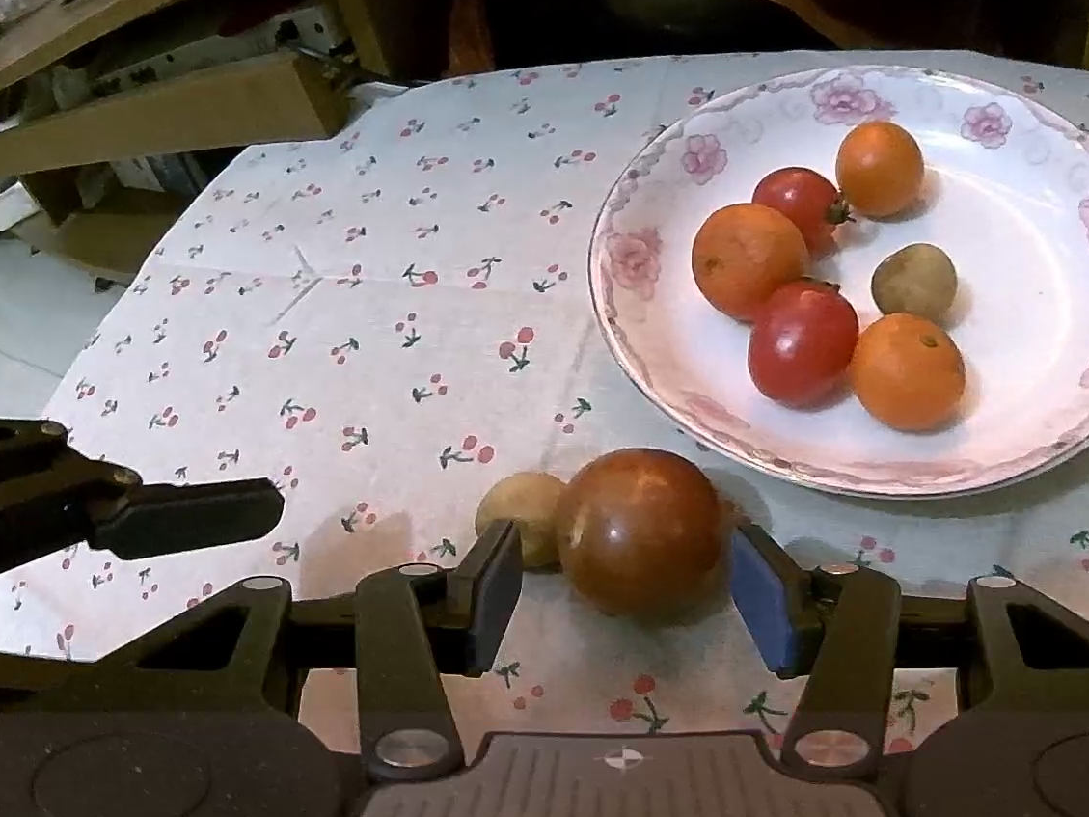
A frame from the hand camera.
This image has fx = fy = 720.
[request] Shifting my gaze from the brownish fruit at (640, 528) to the small orange at (909, 370) in this shot, do my eyes move right or left?
Options: left | right
[reply] right
[request] If the robot turns its camera a little to the right, does the cherry-print cloth at (362, 323) move toward the middle of the view?
Options: yes | no
[reply] no
[request] In a copy of this image mirrored left-to-right, is the small orange at (909, 370) to the left or right of the brownish fruit at (640, 528)?
Options: left | right
[reply] left
[request] Turning the camera which way, right or left, would succeed in moving the white floral plate at (1053, 240) toward the centre of the frame?
Options: left | right
[reply] right
[request] Cropping slivers off the image's lower edge, which object is lost sooner, the small orange at (909, 370) or the brownish fruit at (640, 528)?
Options: the small orange | the brownish fruit
[reply] the brownish fruit
